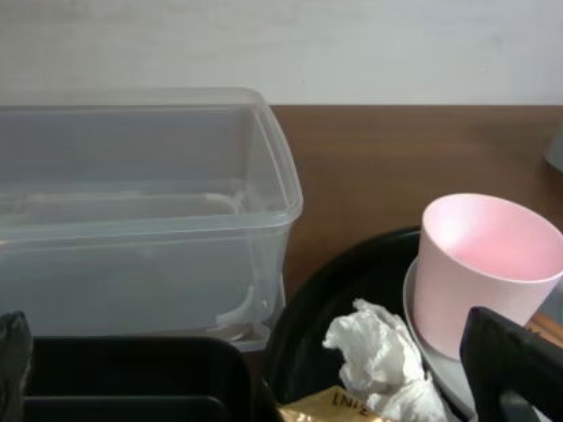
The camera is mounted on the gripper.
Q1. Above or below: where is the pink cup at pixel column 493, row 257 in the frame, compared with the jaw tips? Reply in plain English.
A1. The pink cup at pixel column 493, row 257 appears above the jaw tips in the frame.

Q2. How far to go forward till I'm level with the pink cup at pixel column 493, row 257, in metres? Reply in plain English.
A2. The gripper's remaining advance to be level with the pink cup at pixel column 493, row 257 is 0.161 metres.

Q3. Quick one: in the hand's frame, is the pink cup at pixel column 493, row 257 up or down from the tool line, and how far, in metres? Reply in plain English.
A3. The up/down offset of the pink cup at pixel column 493, row 257 from the tool axis, in the gripper's own frame, is 0.099 metres down.

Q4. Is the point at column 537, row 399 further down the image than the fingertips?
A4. Yes.

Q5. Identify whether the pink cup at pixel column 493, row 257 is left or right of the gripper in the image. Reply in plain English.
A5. To bring the tool in line with the pink cup at pixel column 493, row 257, nudge it right.

